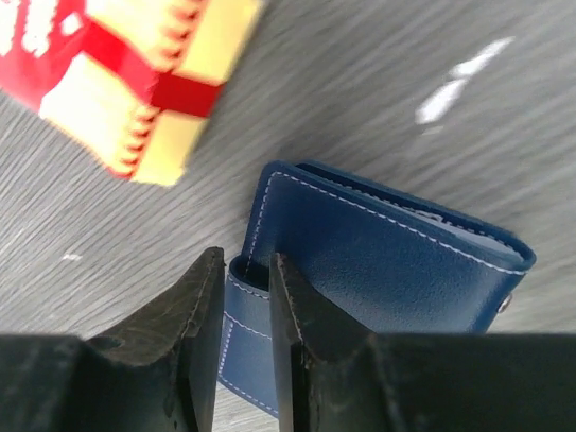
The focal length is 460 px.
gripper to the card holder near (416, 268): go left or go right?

right

